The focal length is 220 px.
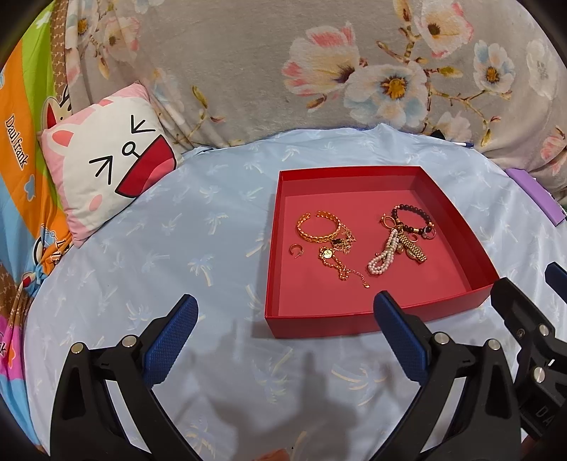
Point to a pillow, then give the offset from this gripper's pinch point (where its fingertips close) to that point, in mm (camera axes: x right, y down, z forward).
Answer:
[106,170], offset (-394, -168, 224)

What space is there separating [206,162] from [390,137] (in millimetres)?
436

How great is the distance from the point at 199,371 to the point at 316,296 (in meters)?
0.144

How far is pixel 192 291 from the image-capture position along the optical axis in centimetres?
24.0

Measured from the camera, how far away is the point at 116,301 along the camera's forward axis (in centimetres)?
23.1

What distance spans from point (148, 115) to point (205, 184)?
29.5 cm

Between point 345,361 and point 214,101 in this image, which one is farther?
point 214,101

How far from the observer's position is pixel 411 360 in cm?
6.3

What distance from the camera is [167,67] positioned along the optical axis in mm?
379

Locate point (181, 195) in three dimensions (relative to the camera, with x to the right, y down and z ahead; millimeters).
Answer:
(-208, -70, 408)

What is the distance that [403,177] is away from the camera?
1.057 ft

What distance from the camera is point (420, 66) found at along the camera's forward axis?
0.317m

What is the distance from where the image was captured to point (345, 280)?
0.756ft

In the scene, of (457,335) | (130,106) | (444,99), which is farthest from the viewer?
(130,106)

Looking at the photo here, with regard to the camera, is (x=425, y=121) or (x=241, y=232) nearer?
(x=241, y=232)

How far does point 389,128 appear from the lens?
446mm

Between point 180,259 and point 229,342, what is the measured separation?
5.84 inches

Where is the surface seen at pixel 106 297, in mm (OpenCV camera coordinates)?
(-265, 100, 236)
